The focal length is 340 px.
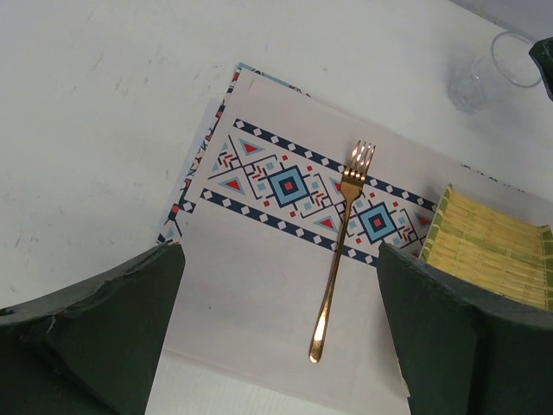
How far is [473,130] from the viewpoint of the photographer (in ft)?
1.296

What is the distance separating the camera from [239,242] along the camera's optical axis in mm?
307

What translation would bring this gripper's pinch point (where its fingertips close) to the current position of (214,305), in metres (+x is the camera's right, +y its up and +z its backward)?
(-0.053, -0.063, -0.142)

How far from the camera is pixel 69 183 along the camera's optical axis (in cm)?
28.7

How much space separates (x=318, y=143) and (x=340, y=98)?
61 millimetres

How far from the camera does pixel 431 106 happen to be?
38.9 cm

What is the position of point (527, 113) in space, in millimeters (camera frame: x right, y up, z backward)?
(314, 122, -420)

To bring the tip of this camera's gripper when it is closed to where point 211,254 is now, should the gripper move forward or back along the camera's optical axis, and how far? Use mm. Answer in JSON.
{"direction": "forward", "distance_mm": 150}

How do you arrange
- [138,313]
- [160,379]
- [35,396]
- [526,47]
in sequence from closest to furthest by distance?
1. [35,396]
2. [138,313]
3. [160,379]
4. [526,47]

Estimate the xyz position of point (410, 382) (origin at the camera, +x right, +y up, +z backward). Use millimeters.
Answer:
(44, -57, -111)

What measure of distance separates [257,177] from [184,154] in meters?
0.071

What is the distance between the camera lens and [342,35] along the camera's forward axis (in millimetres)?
384

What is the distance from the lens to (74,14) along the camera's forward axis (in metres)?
0.322

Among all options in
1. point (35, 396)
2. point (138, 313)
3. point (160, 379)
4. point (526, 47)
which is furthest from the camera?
point (526, 47)

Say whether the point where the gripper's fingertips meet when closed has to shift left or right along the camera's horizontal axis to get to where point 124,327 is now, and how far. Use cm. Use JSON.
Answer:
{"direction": "left", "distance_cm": 4.4}

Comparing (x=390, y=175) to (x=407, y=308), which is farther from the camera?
(x=390, y=175)

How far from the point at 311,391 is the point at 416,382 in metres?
0.212

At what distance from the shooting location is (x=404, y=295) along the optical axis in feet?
0.383

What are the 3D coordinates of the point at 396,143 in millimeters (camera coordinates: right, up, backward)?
(129, 73, -366)

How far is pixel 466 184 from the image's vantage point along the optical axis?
14.72 inches

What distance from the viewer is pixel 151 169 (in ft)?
1.001

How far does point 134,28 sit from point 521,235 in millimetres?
443

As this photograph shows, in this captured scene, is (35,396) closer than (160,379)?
Yes

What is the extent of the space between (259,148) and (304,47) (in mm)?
132

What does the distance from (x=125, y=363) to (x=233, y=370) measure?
0.205 m

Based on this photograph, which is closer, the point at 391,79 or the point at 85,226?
the point at 85,226

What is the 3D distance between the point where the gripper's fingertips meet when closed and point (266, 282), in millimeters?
162
